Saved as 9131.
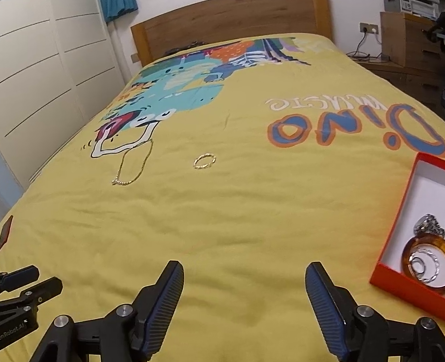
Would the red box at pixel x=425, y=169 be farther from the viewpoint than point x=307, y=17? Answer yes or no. no
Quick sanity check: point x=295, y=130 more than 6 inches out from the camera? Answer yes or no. yes
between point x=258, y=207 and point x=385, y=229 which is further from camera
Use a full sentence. Comparing how far point x=258, y=207 and point x=385, y=229 are from the camera, the farther is point x=258, y=207.
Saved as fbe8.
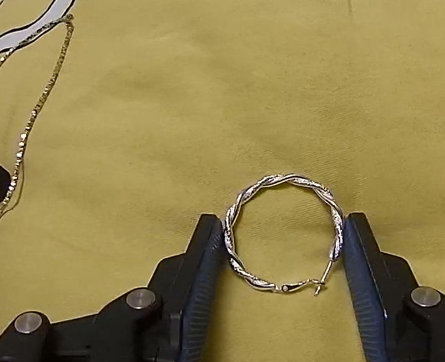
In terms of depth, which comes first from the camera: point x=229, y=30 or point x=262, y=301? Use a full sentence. Point x=229, y=30 and point x=262, y=301 differ in depth, and the closer of them is point x=262, y=301.
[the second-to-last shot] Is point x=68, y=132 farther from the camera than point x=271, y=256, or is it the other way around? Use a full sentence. Of point x=68, y=132 and point x=271, y=256, the one with the larger depth is point x=68, y=132.
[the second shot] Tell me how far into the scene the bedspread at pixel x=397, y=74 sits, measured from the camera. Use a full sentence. Seen from the camera, the bedspread at pixel x=397, y=74 lies at a depth of 4.7 inches.
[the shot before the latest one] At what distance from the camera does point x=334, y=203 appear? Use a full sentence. From the lens, point x=334, y=203 is about 9.7 inches away.
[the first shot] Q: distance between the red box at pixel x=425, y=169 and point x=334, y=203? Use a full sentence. From the red box at pixel x=425, y=169 to point x=334, y=203 it is 6.3 inches.
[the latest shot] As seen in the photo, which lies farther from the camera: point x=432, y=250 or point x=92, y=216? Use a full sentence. Of point x=432, y=250 and point x=92, y=216, the one sitting further away is point x=92, y=216.
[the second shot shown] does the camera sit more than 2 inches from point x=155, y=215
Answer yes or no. yes
